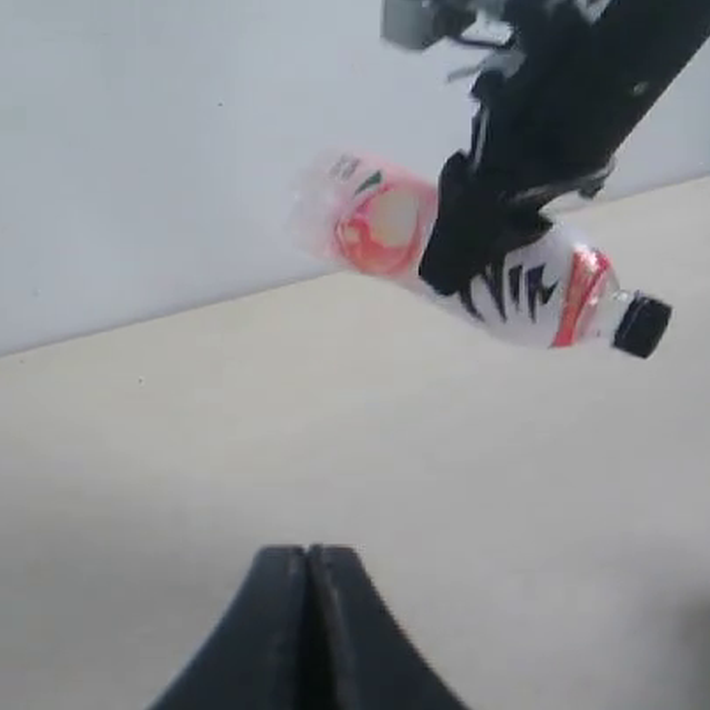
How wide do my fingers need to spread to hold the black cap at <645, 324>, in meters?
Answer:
0.019 meters
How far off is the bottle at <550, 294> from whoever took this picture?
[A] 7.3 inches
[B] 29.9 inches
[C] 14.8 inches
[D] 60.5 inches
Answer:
C
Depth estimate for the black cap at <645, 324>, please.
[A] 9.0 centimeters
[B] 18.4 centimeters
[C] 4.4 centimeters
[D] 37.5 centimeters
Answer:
D
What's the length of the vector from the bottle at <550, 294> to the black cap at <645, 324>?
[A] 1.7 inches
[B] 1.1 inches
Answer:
A
